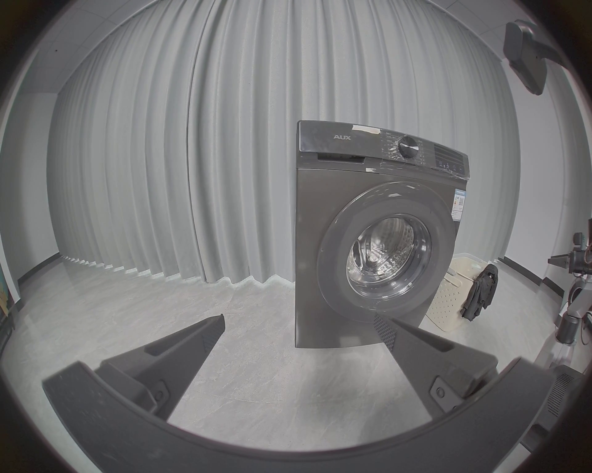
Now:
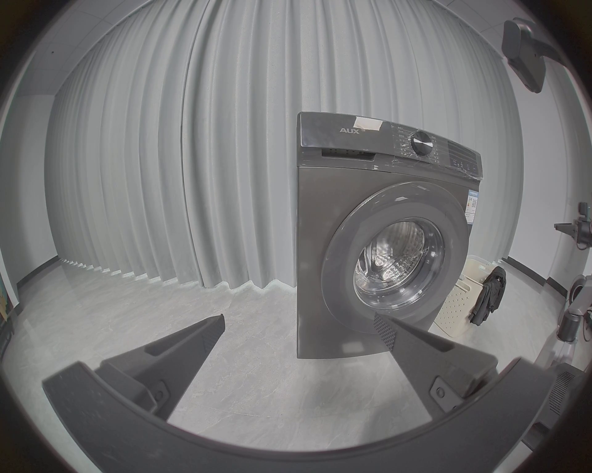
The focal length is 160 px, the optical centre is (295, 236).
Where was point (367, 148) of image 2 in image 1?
[357, 153]
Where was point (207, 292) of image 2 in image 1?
[209, 287]
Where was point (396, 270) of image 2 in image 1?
[390, 265]
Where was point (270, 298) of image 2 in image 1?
[270, 293]
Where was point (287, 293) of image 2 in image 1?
[286, 288]
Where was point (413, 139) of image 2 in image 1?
[399, 144]
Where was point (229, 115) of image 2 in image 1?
[232, 118]
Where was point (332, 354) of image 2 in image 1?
[329, 345]
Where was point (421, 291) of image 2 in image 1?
[410, 283]
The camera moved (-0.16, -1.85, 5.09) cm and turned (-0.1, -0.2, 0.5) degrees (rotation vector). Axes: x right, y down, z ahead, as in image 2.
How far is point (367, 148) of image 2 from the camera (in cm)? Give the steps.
In image 1: (357, 153)
Lens distortion: too large to triangulate
Estimated depth ≈ 30.0 cm
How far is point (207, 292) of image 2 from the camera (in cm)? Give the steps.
In image 1: (209, 287)
Lens distortion: too large to triangulate
Estimated depth ≈ 96.8 cm
